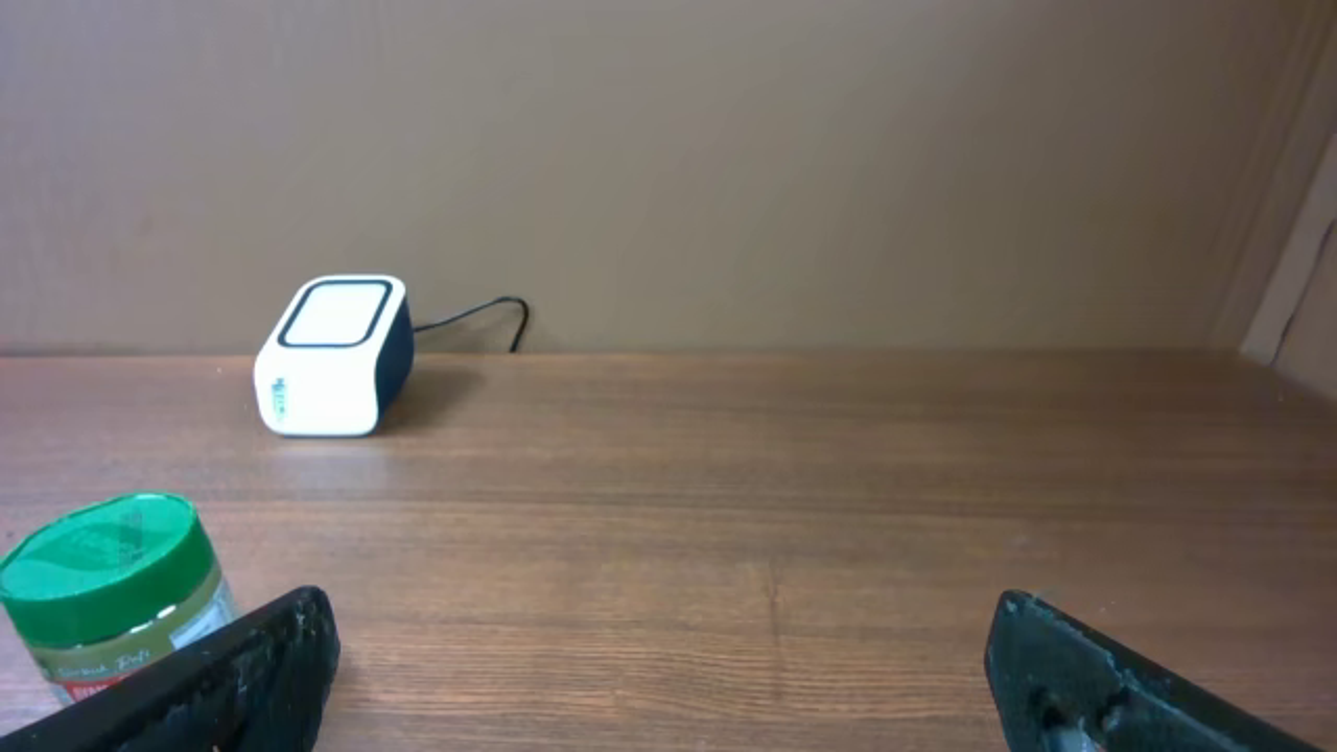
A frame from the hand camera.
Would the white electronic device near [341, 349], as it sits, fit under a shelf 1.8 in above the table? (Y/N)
N.
